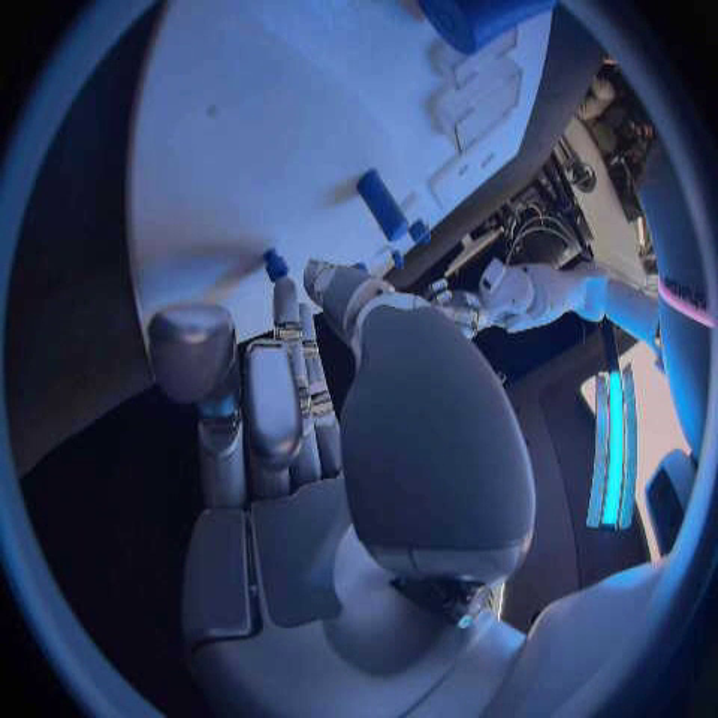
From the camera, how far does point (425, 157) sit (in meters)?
0.133

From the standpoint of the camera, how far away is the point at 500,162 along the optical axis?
202 mm

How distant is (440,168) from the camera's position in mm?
156

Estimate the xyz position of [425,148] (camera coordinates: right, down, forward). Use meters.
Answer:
(0.056, -0.133, 0.122)

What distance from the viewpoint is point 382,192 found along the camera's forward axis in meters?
0.106

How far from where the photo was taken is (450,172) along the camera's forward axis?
160mm

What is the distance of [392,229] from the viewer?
0.106 metres

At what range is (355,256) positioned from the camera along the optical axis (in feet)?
0.751

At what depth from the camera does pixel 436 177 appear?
0.165 meters

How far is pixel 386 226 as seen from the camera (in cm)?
10.7
